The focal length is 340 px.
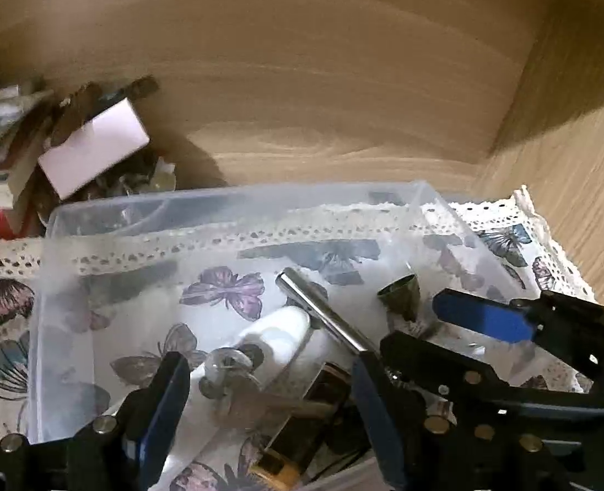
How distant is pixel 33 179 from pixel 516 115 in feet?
1.704

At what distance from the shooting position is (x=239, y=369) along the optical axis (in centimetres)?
16.1

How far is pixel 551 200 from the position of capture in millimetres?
334

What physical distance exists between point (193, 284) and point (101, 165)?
0.102 meters

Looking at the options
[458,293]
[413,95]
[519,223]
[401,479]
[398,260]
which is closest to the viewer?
[401,479]

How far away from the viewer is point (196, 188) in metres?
0.309

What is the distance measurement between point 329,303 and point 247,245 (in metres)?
0.077

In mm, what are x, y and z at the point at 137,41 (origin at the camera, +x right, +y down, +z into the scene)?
(-119, -159, 201)

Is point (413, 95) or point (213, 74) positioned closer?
point (213, 74)

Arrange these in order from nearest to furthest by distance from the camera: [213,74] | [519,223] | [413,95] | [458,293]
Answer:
1. [458,293]
2. [213,74]
3. [413,95]
4. [519,223]

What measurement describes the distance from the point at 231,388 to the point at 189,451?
3.9 centimetres

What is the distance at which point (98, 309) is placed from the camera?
187 millimetres

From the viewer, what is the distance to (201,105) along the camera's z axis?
0.261m

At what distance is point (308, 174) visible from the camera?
0.353 meters

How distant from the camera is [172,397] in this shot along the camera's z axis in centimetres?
8.3

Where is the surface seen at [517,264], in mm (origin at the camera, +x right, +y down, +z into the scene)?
(255, 17, 341)

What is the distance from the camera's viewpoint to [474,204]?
37.0cm

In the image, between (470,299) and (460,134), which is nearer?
(470,299)

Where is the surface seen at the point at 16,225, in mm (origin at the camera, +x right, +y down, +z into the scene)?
(-174, -16, 153)

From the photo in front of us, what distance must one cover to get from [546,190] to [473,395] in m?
0.368

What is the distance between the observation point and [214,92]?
257 mm

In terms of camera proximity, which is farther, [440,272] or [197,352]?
[440,272]

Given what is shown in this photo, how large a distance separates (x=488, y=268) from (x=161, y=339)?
0.705 feet
